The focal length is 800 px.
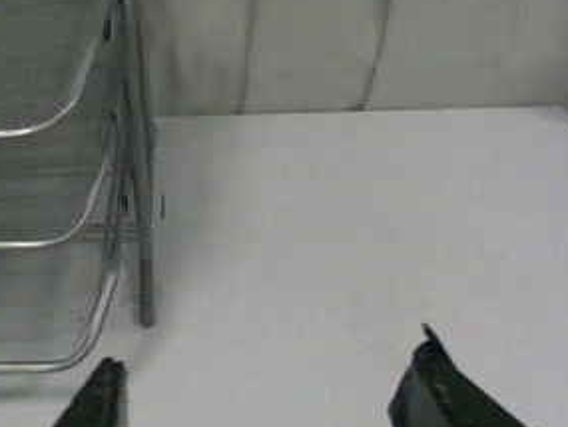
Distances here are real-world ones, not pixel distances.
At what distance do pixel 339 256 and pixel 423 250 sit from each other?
0.062 m

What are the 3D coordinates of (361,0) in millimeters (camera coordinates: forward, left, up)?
(704, -66, 186)

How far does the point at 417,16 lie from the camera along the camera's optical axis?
710 mm

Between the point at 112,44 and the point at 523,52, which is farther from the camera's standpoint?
the point at 523,52

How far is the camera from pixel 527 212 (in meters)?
0.643

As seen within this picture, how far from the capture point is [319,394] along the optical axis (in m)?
0.468

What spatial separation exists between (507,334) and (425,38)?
0.306 metres

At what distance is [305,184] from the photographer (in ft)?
2.173

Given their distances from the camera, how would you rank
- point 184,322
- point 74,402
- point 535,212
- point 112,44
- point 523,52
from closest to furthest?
point 74,402, point 112,44, point 184,322, point 535,212, point 523,52

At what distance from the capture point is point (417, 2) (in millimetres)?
702

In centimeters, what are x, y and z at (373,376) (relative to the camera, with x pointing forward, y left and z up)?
(48.5, -5.1, -9.6)

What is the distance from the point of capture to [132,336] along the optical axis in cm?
49.7

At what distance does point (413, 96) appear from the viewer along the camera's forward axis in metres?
0.764

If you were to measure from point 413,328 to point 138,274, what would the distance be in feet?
0.612

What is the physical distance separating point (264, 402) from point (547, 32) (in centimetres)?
45.1

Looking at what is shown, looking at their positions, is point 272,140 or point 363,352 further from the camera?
point 272,140

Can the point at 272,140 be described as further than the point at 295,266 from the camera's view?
Yes

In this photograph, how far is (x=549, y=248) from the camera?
0.607 metres

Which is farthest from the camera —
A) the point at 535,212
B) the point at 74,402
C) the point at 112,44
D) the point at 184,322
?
the point at 535,212

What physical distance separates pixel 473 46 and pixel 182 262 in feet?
1.146

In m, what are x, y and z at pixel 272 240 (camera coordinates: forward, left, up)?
(0.593, 0.010, -0.020)

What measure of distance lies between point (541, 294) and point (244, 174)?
24.6 centimetres

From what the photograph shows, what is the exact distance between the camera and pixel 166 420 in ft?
1.449
